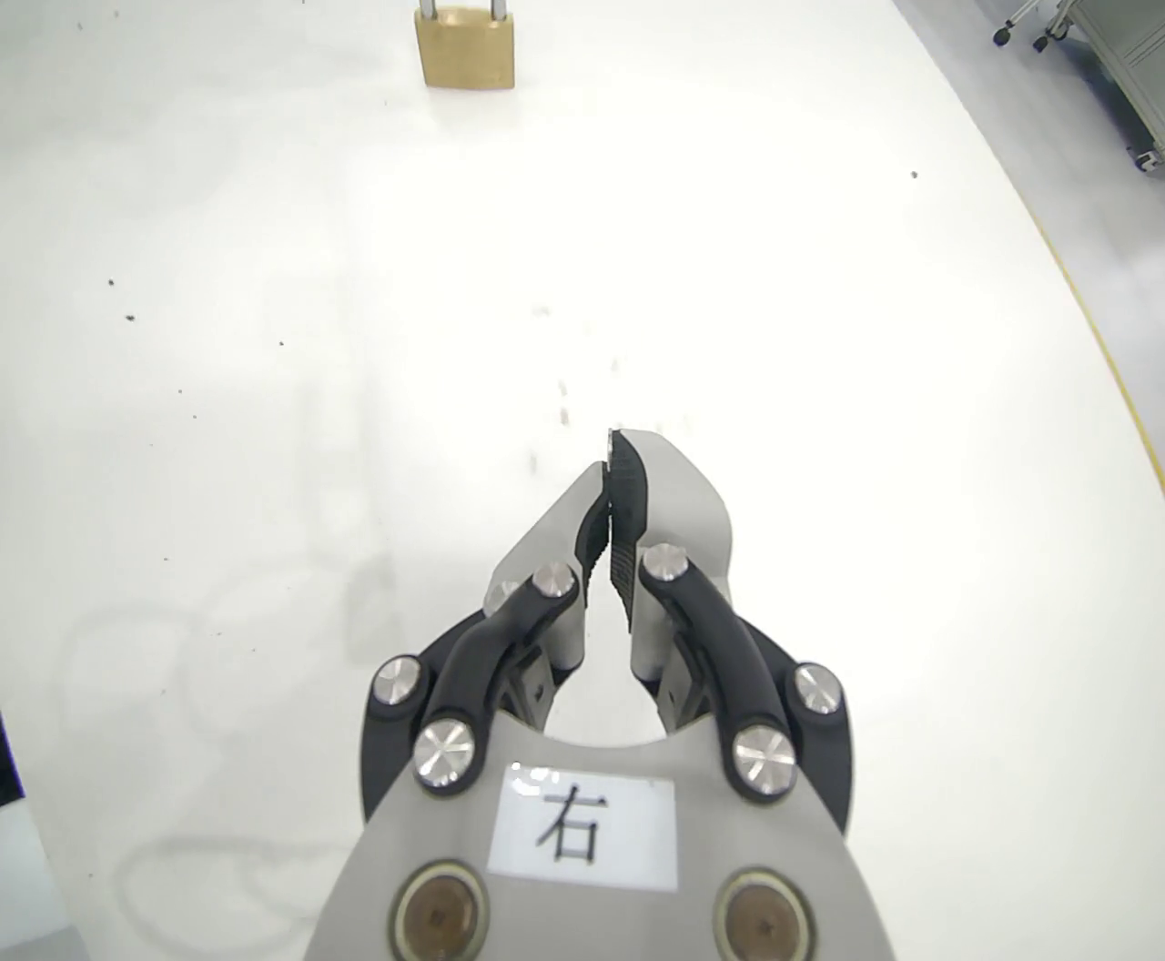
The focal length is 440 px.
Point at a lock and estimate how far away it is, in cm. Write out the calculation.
Pixel: (466, 46)
Edges: (418, 45), (513, 45)
Apparent size = 513 - 418 = 95 px
Actual size ≈ 4.5 cm
Depth = focal length · actual size / apparent size = 440 · 4.5 / 95 = 20.8 cm
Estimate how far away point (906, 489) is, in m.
0.193
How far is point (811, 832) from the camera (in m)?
0.050
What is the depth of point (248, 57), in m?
0.203
